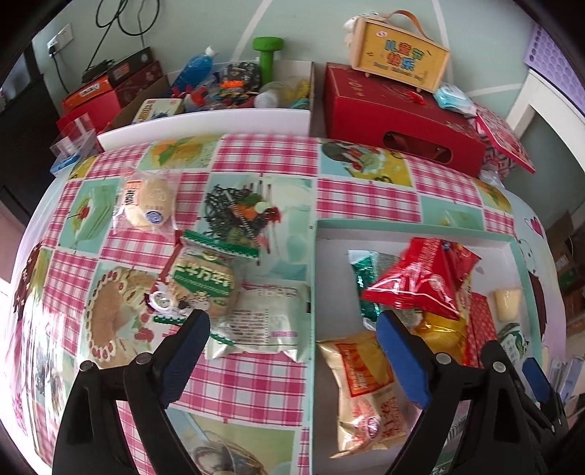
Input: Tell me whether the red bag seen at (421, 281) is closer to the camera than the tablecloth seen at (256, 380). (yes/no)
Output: yes
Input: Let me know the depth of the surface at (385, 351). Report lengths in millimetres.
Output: 96
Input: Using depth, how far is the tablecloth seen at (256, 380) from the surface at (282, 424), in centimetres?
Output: 4.4
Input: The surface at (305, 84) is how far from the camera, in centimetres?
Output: 41.4
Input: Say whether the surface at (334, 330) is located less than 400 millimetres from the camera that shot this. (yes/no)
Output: yes
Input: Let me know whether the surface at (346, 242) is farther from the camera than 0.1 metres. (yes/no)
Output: yes
